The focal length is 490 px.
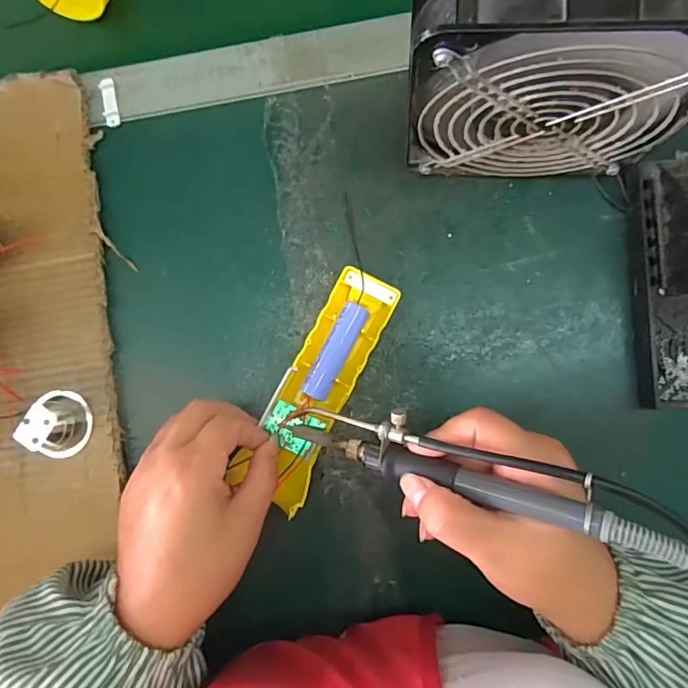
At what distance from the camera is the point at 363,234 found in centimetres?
34.3

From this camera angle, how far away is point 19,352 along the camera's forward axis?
1.146 ft

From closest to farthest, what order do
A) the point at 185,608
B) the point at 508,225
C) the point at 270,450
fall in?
the point at 185,608
the point at 270,450
the point at 508,225

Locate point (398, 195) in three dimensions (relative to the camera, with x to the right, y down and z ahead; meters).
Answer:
(0.038, -0.106, 0.341)

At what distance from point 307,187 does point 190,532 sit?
23.3cm

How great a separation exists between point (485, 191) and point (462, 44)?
0.145 meters

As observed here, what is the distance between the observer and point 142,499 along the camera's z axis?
25.6 cm

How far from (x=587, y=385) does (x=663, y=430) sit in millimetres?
267

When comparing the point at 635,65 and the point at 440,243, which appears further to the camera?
the point at 440,243

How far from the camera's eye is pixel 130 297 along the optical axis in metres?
0.356

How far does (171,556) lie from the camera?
24.4cm

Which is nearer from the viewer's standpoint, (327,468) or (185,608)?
(185,608)

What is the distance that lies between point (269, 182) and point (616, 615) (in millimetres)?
324

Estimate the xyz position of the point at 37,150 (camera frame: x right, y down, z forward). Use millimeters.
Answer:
(-222, -142, 354)

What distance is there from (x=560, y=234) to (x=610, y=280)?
4.6 cm

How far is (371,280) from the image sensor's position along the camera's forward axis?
33.0 centimetres

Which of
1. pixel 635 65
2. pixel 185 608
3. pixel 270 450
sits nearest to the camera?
pixel 635 65

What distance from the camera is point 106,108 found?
0.357m

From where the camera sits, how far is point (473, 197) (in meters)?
0.337

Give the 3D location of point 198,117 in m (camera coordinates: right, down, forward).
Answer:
(-0.107, -0.169, 0.358)

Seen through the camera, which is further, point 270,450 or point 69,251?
point 69,251

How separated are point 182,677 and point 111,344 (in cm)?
20.8

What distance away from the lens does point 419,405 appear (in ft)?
1.098
